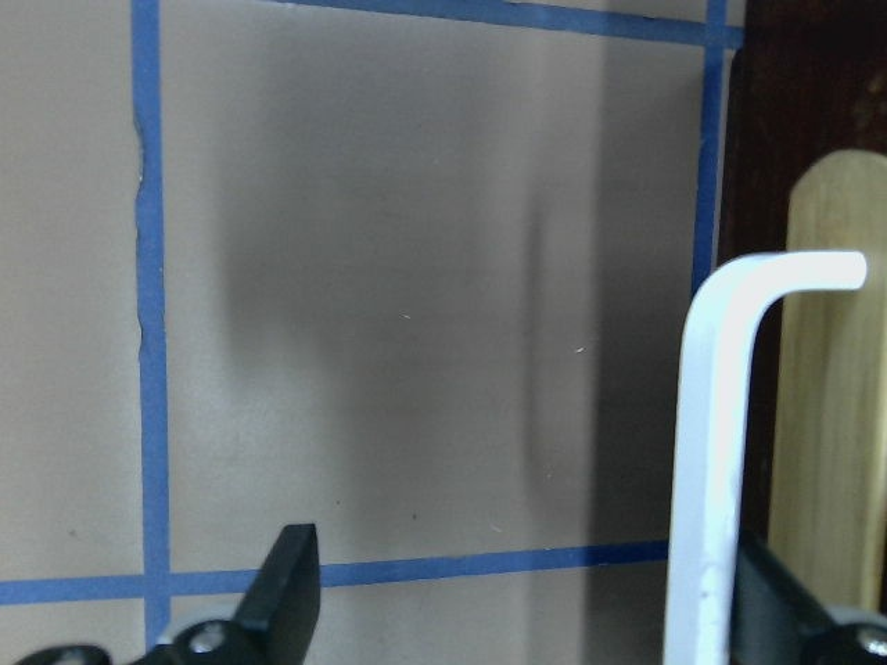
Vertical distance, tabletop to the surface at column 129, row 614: 0.0 cm
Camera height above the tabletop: 27.7 cm
